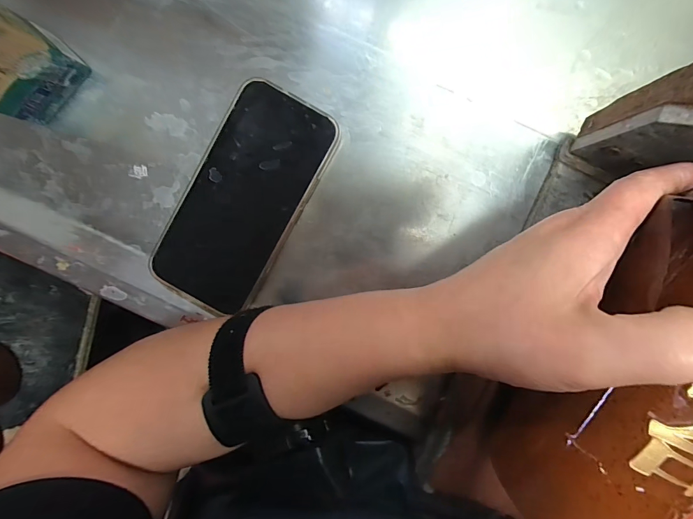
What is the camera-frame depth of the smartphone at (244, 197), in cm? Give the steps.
Edge pixels: (298, 99), (189, 300)
Physical size across the view: about 16.1 cm
Size in pixels = sqrt((298 - 189)^2 + (300 - 99)^2) = 229 px
Focal length: about 360 px
Distance = focal length * physical size / size in pixels = 360 * 16.1 / 229 = 25.3 cm
